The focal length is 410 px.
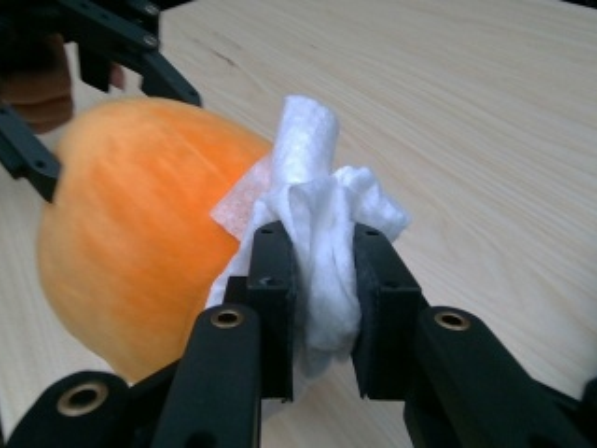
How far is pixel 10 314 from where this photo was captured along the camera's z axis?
21.6cm

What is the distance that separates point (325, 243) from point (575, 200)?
23.1 centimetres

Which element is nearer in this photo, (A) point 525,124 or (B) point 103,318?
(B) point 103,318

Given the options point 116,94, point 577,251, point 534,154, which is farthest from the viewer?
point 116,94

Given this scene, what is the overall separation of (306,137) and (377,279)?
2.20 inches

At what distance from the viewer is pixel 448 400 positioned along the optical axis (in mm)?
55

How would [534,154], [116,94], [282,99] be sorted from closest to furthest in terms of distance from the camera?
[534,154], [282,99], [116,94]

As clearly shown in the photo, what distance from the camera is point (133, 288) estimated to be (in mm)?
110

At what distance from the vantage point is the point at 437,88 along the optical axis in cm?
35.0

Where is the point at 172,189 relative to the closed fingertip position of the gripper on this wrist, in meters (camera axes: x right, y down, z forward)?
(-0.039, -0.017, 0.004)

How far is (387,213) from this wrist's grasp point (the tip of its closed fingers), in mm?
24

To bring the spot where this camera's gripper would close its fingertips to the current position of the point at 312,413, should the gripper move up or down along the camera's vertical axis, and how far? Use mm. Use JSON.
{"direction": "down", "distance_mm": 76}

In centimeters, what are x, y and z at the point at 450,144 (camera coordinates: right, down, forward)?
(10.9, -5.7, 29.8)

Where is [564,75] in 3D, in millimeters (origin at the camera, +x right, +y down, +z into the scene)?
(224, -125, 352)

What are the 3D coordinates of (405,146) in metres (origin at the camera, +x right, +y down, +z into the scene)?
(0.078, -0.056, 0.299)

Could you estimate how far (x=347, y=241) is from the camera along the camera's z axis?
3.65 inches

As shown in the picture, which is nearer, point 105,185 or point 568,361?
point 105,185

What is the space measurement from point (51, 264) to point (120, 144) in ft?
0.17

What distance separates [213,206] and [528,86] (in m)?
0.33

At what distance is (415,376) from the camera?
0.232 ft

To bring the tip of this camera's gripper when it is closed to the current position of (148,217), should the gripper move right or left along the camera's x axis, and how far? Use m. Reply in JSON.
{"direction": "left", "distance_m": 0.045}

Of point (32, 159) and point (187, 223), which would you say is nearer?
point (187, 223)

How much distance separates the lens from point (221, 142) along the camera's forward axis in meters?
0.14

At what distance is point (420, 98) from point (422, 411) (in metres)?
0.32

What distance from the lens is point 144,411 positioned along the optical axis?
2.35 inches

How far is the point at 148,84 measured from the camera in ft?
0.64

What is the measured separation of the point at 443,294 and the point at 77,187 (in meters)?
0.18
